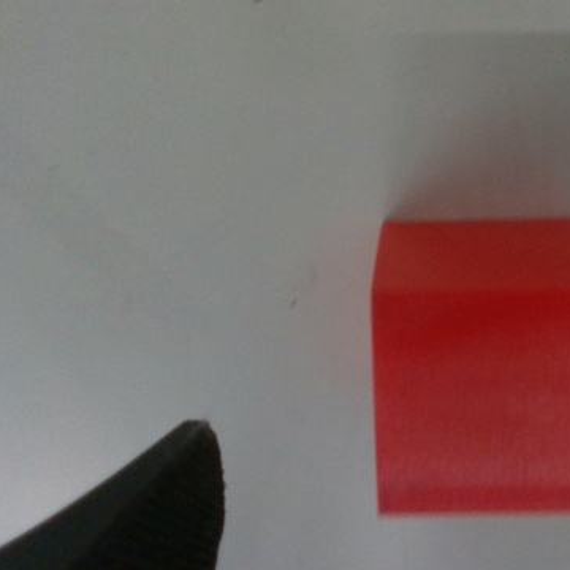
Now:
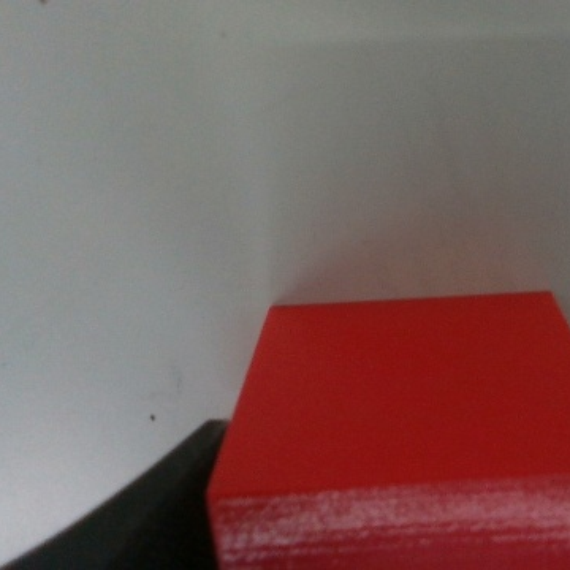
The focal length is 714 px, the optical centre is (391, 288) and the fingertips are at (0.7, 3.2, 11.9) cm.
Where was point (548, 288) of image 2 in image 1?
out of view
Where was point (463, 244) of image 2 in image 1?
[520, 181]
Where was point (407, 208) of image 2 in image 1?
[482, 154]
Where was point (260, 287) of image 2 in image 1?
[376, 208]
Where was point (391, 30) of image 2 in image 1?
[481, 27]
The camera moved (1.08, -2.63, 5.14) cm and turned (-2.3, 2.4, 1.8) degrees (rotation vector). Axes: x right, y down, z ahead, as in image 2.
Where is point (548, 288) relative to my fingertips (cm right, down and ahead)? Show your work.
Match in image 1: out of view, so can't triangulate
Depth ≈ 12.5 cm
Right of the camera = (x - centre x) × depth / focal length = (548 - 391) × 12.5 / 714 = 2.7 cm
Down from the camera = (y - centre y) × depth / focal length = (288 - 288) × 12.5 / 714 = 0.0 cm
Offset = (right, down, depth) - fingertips = (2.7, 0.0, 12.5) - (0.7, 3.2, 11.9) = (2.0, -3.2, 0.6) cm
Between the fingers? no
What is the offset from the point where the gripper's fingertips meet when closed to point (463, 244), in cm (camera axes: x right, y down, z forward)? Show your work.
Match in image 1: (520, 181)
Lens distortion: small
Without the rotation = (520, 181) rotated by (2.3, -2.4, -1.8) degrees = (486, 149)
Shift in y = 149 - 244 = -95 px
Pixels from centre = 149 - 288 = -139 px
Depth = (focal length × move down - pixels from centre × move ahead) / shift = (714 × (-2.63) - (-139) × 5.14) / (-95) = (-1877.82 - (-714.46)) / (-95) = -1163.36 / (-95) = 12.2 cm
Right of the camera = (x - centre x) × depth / focal length = (463 - 391) × 12.2 / 714 = 1.2 cm
Down from the camera = (y - centre y) × depth / focal length = (244 - 288) × 12.2 / 714 = -0.8 cm
Offset = (right, down, depth) - fingertips = (1.2, -0.8, 12.2) - (0.7, 3.2, 11.9) = (0.5, -4.0, 0.3) cm
Between the fingers? no
